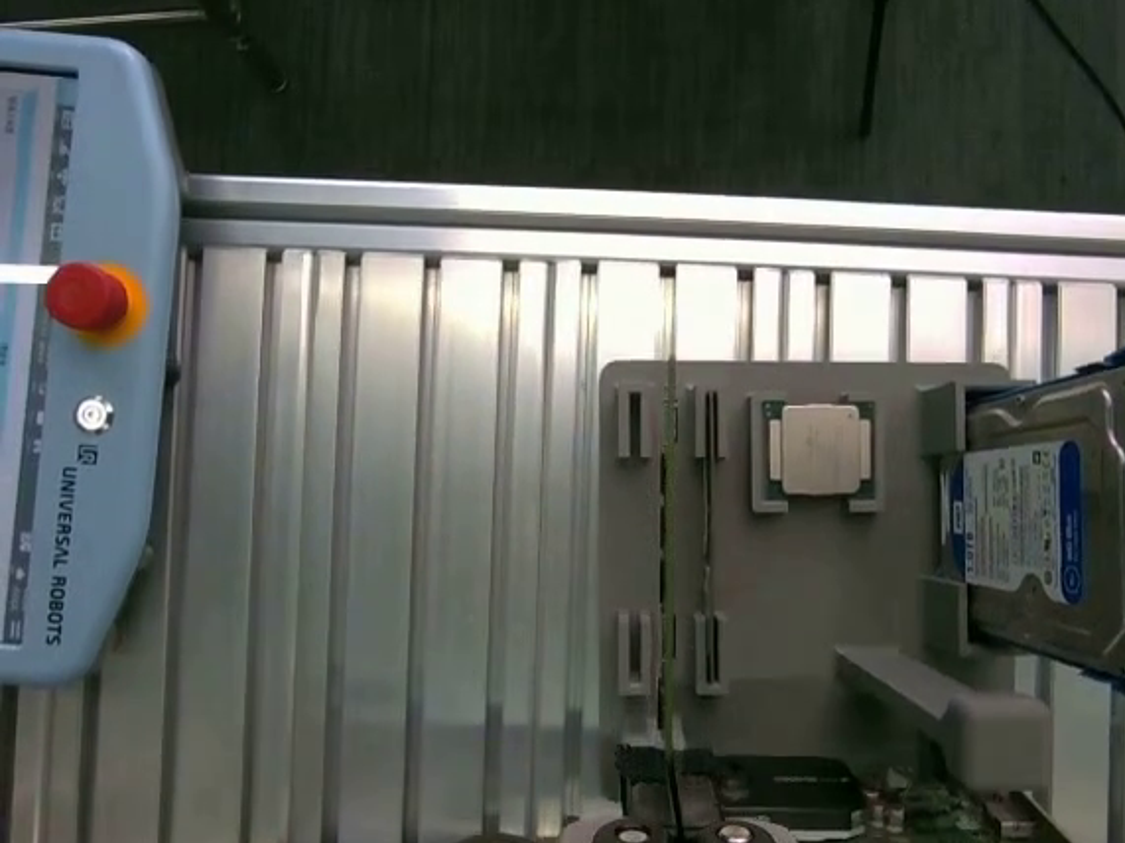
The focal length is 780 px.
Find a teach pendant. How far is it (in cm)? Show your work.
Location: (89, 355)
Edge pixels: (90, 38), (90, 668)
Apparent span = 668 - 38 = 630 px
Physical span: about 28.7 cm
Distance from the camera = focal length * physical span / apparent span = 780 * 28.7 / 630 = 35.5 cm
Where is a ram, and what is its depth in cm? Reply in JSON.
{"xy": [706, 534], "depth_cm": 37.8}
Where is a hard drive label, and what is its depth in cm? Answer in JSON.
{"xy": [1019, 518], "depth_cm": 30.9}
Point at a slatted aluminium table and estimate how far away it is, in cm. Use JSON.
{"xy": [395, 589], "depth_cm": 38.4}
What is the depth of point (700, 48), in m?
1.271
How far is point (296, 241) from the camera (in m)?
0.388
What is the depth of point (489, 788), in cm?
38.3
